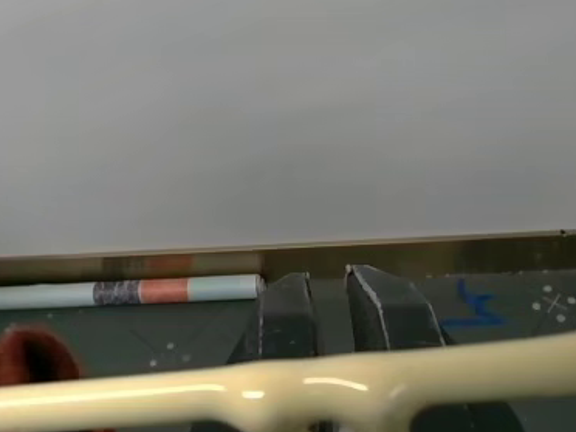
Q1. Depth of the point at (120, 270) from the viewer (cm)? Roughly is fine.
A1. ~115 cm

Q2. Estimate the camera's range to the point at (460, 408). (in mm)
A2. ~69 mm

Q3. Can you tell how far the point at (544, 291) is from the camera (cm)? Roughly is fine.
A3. ~108 cm

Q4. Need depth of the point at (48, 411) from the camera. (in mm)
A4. ~61 mm

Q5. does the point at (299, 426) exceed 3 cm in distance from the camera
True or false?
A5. true

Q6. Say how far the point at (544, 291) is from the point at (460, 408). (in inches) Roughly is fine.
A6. ~44 in

